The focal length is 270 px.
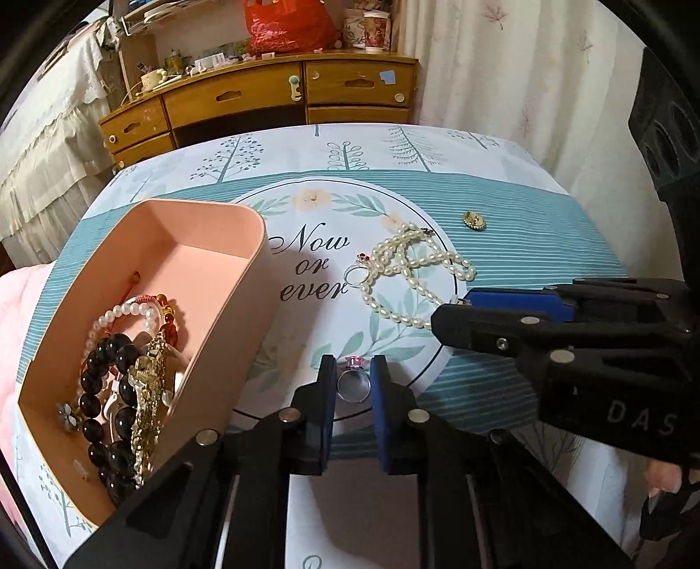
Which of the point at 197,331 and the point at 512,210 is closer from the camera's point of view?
the point at 197,331

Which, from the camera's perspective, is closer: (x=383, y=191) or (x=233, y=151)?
(x=383, y=191)

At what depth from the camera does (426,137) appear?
11.47 inches

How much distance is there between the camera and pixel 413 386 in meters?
0.12

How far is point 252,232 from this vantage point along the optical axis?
0.14m

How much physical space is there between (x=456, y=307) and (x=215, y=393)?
108 millimetres

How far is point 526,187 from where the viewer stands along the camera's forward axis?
0.785 feet

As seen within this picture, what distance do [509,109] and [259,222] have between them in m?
0.52

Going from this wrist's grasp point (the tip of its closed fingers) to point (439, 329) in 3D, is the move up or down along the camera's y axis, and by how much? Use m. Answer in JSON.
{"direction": "up", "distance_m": 0.020}

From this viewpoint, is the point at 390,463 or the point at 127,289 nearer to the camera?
the point at 390,463

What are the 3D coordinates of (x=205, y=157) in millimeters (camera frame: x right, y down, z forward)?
(-176, -172, 267)

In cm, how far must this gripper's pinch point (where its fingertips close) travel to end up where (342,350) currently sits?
0.9

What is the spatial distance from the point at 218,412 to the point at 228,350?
3.0 cm

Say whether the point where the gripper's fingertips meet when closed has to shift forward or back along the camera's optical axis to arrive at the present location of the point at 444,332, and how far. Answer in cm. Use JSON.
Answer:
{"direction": "back", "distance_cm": 1.8}

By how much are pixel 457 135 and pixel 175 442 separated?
16.65 inches

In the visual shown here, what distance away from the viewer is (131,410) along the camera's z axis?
0.238 feet

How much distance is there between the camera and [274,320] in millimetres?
144

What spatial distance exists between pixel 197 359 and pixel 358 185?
7.47 inches

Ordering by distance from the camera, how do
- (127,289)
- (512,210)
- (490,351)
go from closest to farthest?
(490,351) < (127,289) < (512,210)

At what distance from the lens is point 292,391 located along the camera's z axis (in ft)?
0.40

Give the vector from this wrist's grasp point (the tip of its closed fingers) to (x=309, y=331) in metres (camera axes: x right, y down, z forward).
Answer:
(-0.020, -0.016, 0.011)

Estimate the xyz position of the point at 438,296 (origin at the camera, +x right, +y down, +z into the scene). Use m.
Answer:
(0.054, 0.000, 0.154)

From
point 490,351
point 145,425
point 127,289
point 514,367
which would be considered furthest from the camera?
point 127,289

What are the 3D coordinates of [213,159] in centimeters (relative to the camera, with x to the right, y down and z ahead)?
(-16.0, -16.4, 26.1)

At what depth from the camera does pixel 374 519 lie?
0.09 meters

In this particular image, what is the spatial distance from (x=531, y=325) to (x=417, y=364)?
0.07 meters

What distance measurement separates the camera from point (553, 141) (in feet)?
0.92
